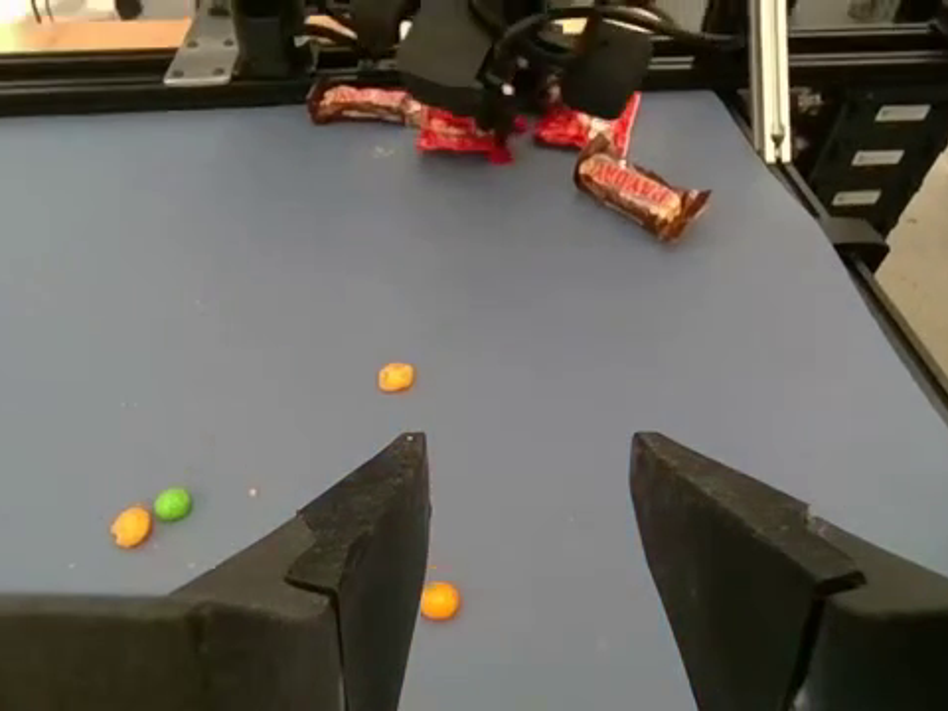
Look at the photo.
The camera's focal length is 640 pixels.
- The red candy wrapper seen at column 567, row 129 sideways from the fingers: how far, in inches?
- 2.3 inches to the right or so.
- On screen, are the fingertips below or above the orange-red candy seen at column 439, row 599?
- In the picture, the fingertips are above the orange-red candy seen at column 439, row 599.
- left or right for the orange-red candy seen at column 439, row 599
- Hmm, left.
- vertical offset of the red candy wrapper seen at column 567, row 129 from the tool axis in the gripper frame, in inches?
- It's 2.2 inches up.
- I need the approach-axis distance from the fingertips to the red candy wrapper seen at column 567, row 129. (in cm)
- 40.3 centimetres along the approach axis.
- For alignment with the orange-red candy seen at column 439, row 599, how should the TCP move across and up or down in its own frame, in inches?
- It's 0.9 inches to the left and 4.6 inches down in the gripper's frame.
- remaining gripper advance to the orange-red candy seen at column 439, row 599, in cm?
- Around 10.6 centimetres forward.
